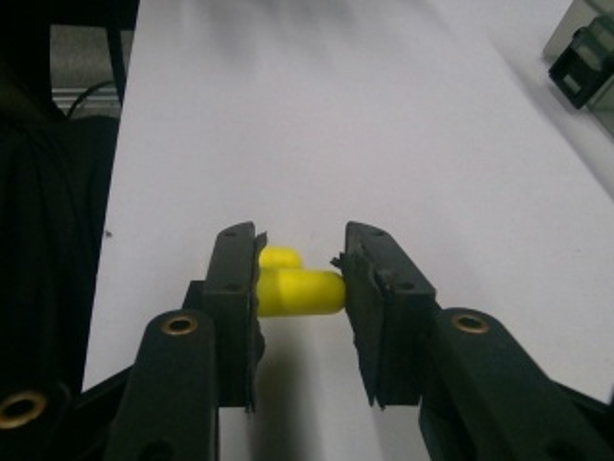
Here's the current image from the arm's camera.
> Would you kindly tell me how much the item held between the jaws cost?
Sorry, the photo can't show its price.
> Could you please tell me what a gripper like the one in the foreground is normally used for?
It is normally used for grasping and holding objects so they can be moved.
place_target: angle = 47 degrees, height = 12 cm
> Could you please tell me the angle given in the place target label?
The angle given in the label is 47 degrees.
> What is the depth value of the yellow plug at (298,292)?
around 9.0 cm
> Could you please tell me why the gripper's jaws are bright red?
They aren't red; they are black.
